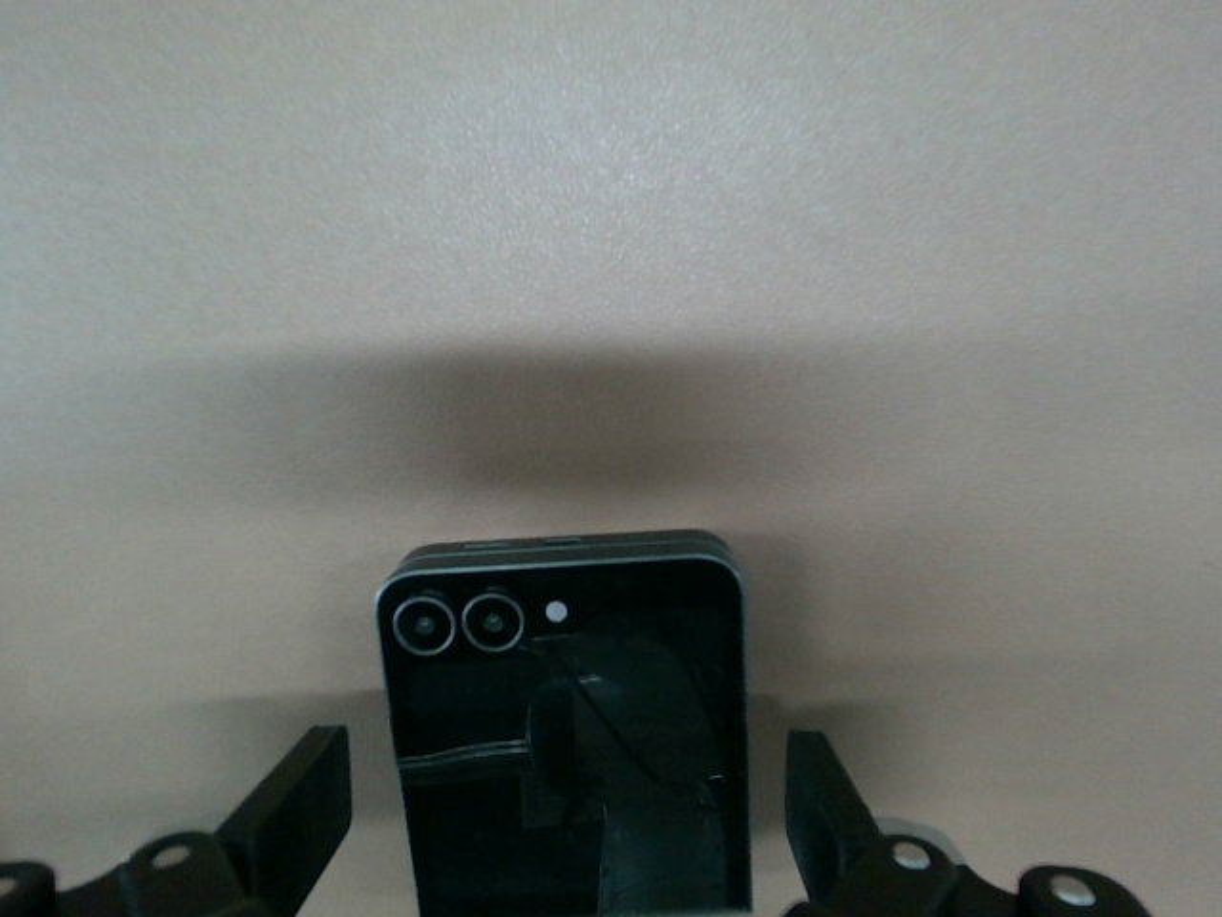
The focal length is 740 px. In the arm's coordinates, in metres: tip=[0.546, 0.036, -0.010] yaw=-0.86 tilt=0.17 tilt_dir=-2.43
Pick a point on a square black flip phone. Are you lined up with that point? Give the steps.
Square black flip phone: at (564, 719)
Spot straight below the gripper: (570, 746)
Gap right in the picture ≈ 0.000 m
Gap up in the picture ≈ 0.018 m
Picture right, in the arm's axes = (cos(yaw), sin(yaw)) = (cos(-0.86), sin(-0.86)) = (0.652, -0.758)
Picture up, in the arm's axes = (-sin(yaw), cos(yaw)) = (0.758, 0.652)
Move = gap right × picture right + gap up × picture up = 0.000 × (0.652, -0.758) + 0.018 × (0.758, 0.652) = (0.014, 0.012) m
Goal = tip + move = (0.546, 0.036) + (0.014, 0.012) = (0.560, 0.048) m
Distance to move = √(0.014² + 0.012²) = 0.018 m
Lined up (within 0.02 m)? 0.018 < 0.02, so yes
